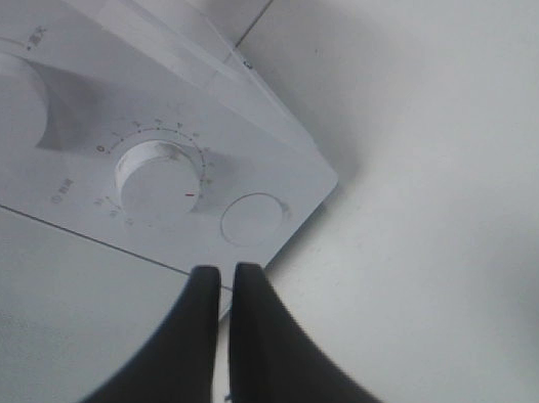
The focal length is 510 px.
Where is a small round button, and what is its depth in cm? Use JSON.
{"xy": [250, 221], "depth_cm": 27.1}
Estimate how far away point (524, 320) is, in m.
0.18
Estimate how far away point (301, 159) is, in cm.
26.2
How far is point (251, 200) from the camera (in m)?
0.27
